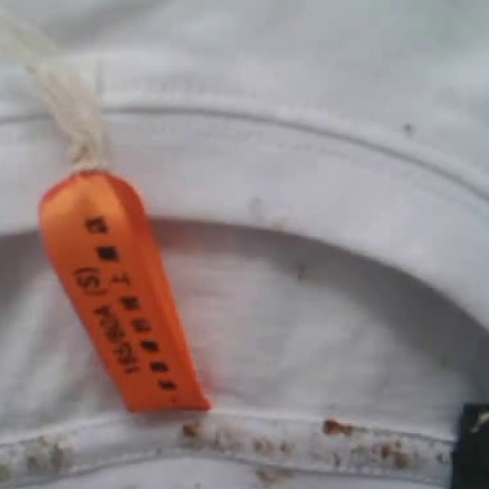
the white T-shirt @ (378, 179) target offset from the jaw tips: 2.8 centimeters right, 5.0 centimeters up, 0.5 centimeters forward
fingertip line-up move for the orange tag @ (97, 240): 1.7 centimeters left, 4.4 centimeters up
depth of the orange tag @ (97, 240): 9.3 centimeters
